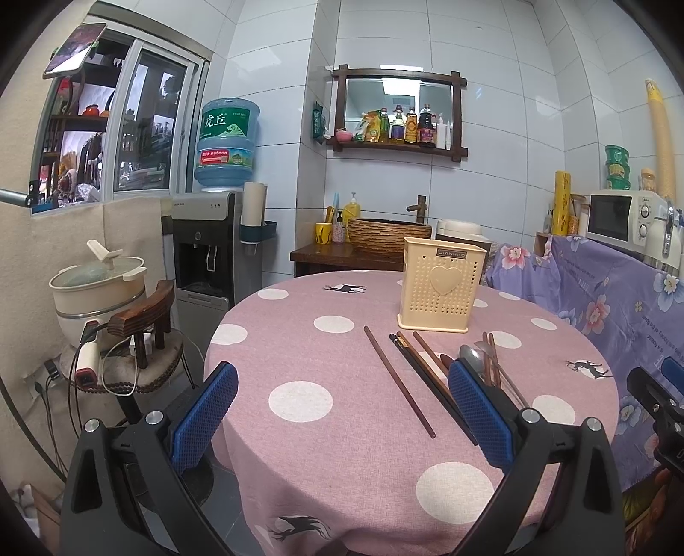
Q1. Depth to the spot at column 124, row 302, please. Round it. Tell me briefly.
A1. Maybe 43cm.

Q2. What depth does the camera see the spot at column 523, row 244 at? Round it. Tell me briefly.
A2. That's 127cm.

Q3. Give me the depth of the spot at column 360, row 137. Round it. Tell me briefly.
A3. Somewhere near 123cm.

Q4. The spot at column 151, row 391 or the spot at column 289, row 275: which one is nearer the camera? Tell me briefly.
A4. The spot at column 151, row 391 sits closer.

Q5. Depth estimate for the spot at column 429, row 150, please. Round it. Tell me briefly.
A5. It's roughly 118cm from the lens.

